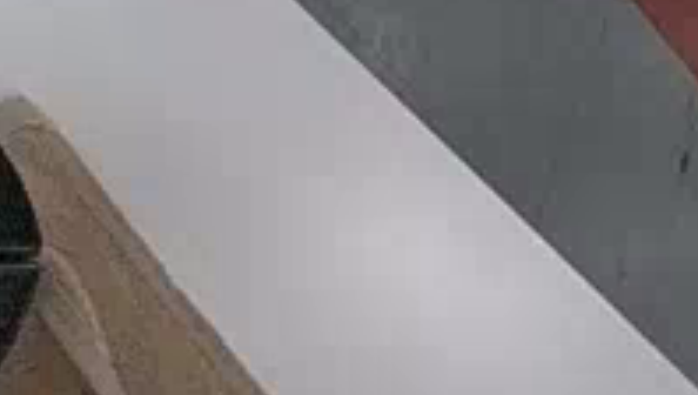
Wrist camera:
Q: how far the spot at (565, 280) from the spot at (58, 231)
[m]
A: 0.290
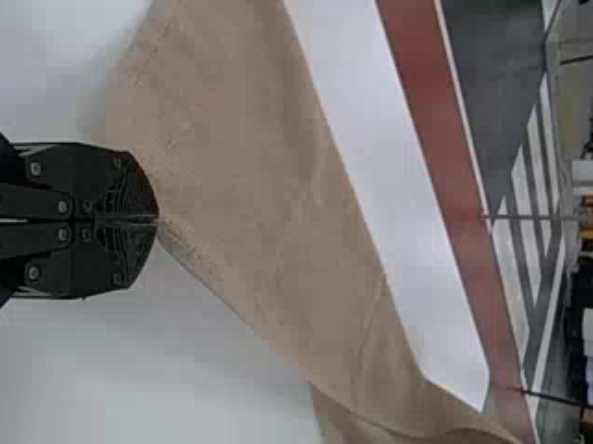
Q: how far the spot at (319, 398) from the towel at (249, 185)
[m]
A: 0.250
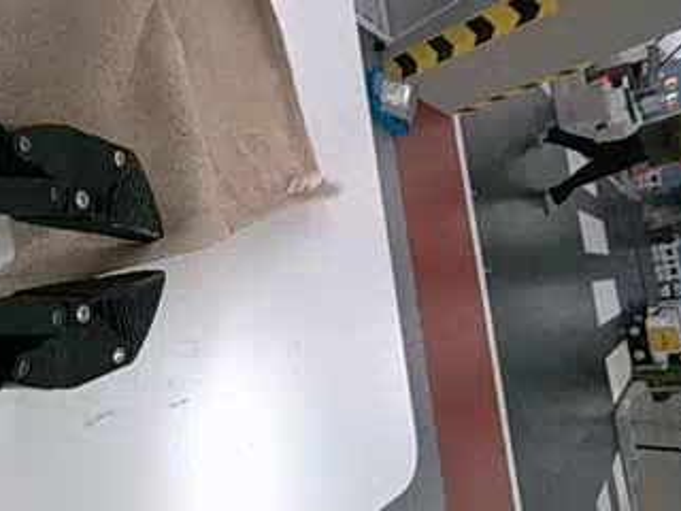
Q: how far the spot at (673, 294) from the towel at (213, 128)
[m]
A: 14.244
